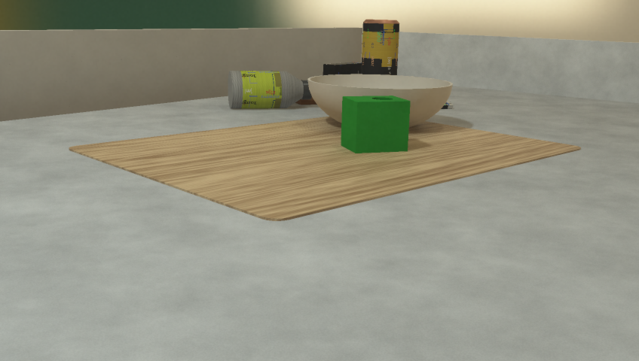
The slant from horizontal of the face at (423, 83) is 80 deg.
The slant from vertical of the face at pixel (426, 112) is 40 deg.
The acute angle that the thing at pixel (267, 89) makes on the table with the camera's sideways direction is 14 deg.
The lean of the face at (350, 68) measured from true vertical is 0 deg.
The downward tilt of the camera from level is 14 deg.
